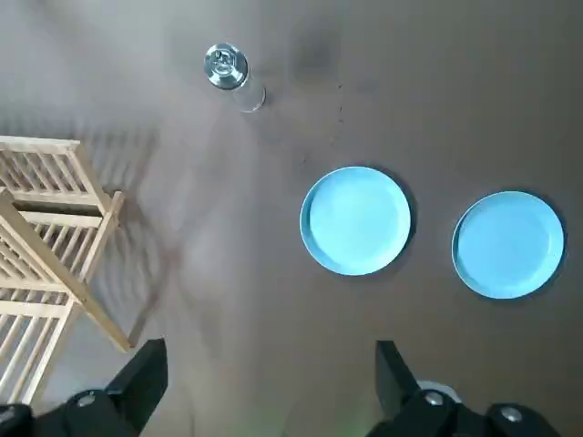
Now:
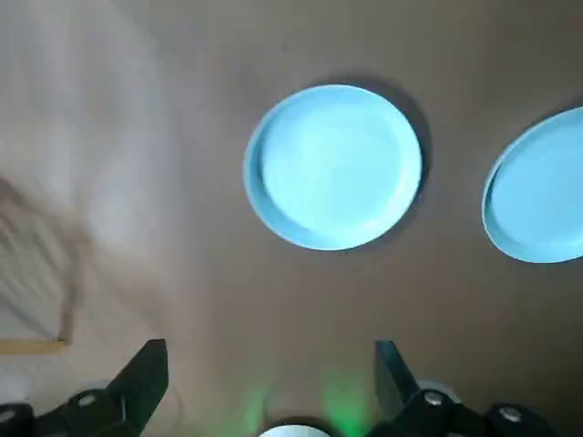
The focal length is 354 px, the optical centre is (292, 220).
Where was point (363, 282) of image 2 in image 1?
[371, 308]
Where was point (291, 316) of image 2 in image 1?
[315, 334]
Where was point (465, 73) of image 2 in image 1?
[434, 167]
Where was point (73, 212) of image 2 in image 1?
[176, 235]
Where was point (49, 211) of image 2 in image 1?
[160, 233]
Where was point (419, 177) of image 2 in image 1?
[409, 229]
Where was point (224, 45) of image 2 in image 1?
[296, 141]
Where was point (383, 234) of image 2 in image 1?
[385, 267]
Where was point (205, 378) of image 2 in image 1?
[236, 393]
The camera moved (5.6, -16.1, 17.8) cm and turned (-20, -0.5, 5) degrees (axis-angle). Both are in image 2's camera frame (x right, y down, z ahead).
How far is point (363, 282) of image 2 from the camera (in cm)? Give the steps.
In image 1: (371, 308)
Lens distortion: small
Corrected for the turn = (371, 308) rotated by (20, 0.5, -5) degrees = (374, 176)
Disparity in y = 176 - 282 = -106 px
Pixels from centre = 176 - 220 = -44 px
Depth = (focal length · move down - pixels from centre · move ahead) / disparity = (354 · (-16.1) - (-44) · 17.8) / (-106) = (-5699.4 - (-783.2)) / (-106) = -4916.2 / (-106) = 46.4 cm
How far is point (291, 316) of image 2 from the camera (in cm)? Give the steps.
In image 1: (315, 334)
Lens distortion: small
Corrected for the turn = (315, 334) rotated by (20, 0.5, -5) degrees = (321, 204)
Disparity in y = 204 - 316 = -112 px
Pixels from centre = 204 - 220 = -16 px
Depth = (focal length · move down - pixels from centre · move ahead) / disparity = (354 · (-16.1) - (-16) · 17.8) / (-112) = (-5699.4 - (-284.8)) / (-112) = -5414.6 / (-112) = 48.3 cm
